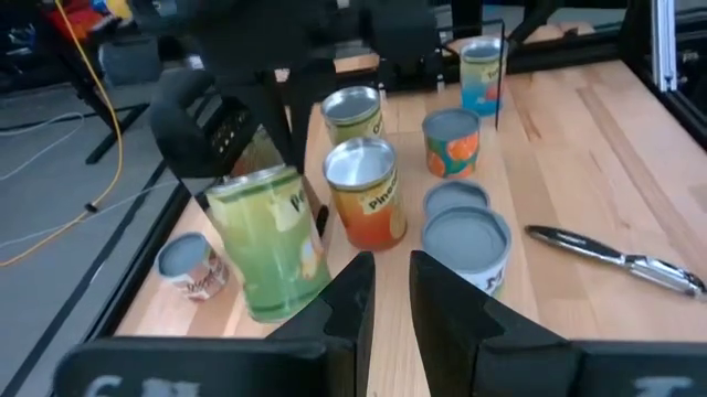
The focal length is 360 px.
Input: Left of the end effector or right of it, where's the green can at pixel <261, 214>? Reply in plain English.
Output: My answer: left.
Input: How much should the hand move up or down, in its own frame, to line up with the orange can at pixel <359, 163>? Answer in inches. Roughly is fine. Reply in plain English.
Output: It's 1 inch down in the gripper's frame.
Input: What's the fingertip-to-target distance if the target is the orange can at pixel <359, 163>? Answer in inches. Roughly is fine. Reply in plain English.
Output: approx 9 inches
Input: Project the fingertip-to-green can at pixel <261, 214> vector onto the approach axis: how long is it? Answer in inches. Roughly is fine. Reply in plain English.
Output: Approximately 5 inches.
